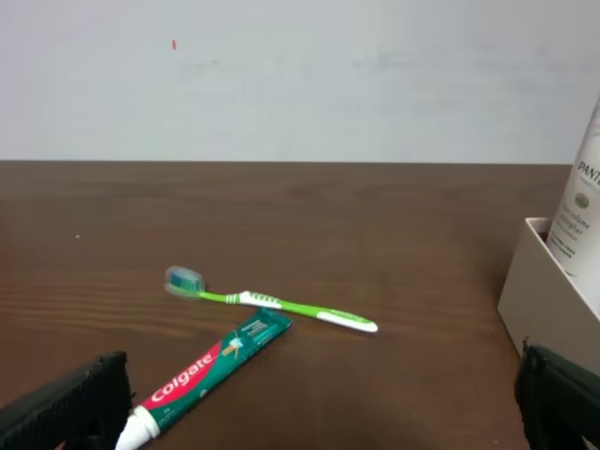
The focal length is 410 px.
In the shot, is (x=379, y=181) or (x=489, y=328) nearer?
(x=489, y=328)

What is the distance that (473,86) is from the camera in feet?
1.78

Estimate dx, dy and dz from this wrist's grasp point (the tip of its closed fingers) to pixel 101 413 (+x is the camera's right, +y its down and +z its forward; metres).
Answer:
(-0.046, 0.007, -0.006)

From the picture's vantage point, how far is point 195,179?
58.0 cm

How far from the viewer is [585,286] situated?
0.813 ft

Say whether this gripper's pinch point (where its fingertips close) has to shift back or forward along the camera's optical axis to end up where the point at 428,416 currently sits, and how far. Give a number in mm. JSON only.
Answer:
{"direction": "forward", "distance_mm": 167}

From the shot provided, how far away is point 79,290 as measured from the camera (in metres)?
0.38

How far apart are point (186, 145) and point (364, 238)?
331mm

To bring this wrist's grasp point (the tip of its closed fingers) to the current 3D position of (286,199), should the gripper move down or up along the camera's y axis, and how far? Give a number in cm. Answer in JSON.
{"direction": "up", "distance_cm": 6.7}

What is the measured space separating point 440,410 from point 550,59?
0.48m

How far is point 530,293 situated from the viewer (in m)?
0.28

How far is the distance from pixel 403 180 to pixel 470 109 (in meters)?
0.14

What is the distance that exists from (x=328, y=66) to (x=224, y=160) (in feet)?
0.69

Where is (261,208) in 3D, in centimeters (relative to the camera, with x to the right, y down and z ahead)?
(-4.6, -2.1, 50.5)

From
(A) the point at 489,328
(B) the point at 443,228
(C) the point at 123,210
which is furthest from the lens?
(C) the point at 123,210

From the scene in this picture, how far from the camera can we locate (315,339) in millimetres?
322

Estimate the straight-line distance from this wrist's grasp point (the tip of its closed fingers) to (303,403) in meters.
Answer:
0.20

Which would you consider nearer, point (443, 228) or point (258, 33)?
point (443, 228)

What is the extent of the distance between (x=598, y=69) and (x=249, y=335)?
22.11 inches

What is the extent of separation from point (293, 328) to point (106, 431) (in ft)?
0.81

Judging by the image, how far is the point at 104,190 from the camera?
555 millimetres

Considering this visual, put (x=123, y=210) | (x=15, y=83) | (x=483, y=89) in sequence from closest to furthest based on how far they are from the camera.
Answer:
(x=123, y=210) < (x=483, y=89) < (x=15, y=83)

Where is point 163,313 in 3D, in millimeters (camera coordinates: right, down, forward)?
(-117, 76, 353)

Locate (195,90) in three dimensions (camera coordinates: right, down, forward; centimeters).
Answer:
(-14.6, -18.9, 57.7)

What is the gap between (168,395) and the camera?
0.849 ft

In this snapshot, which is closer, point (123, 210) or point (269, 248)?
point (269, 248)

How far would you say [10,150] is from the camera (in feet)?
2.13
